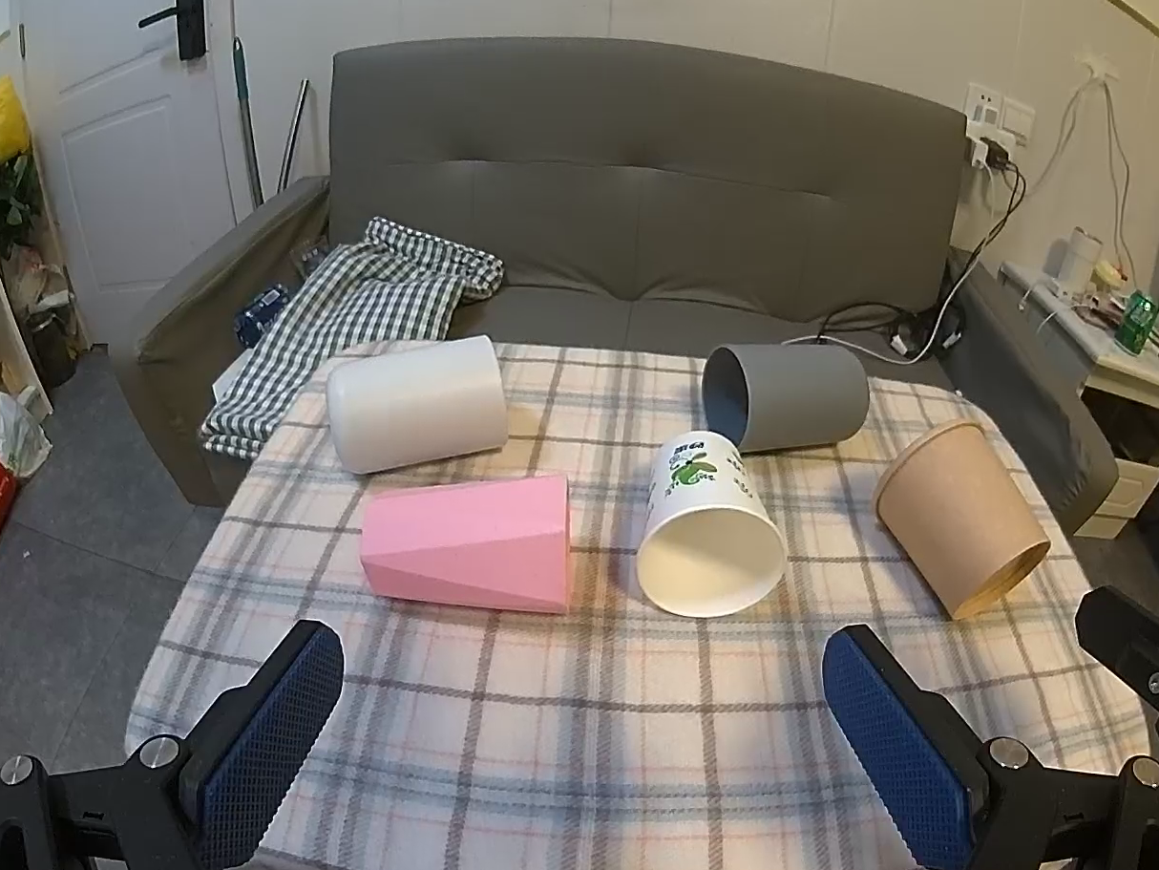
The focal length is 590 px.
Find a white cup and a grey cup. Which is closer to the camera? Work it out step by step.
White cup: at (710, 555), depth ≈ 28.4 cm
Grey cup: at (764, 395), depth ≈ 34.2 cm
Compare the depths: 28.4 < 34.2
Closer: white cup
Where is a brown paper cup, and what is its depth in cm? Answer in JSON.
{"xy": [949, 502], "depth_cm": 26.9}
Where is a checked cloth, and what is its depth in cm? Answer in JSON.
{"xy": [615, 761], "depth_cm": 22.9}
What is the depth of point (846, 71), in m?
0.810
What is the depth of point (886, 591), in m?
0.302
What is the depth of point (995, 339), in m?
0.758
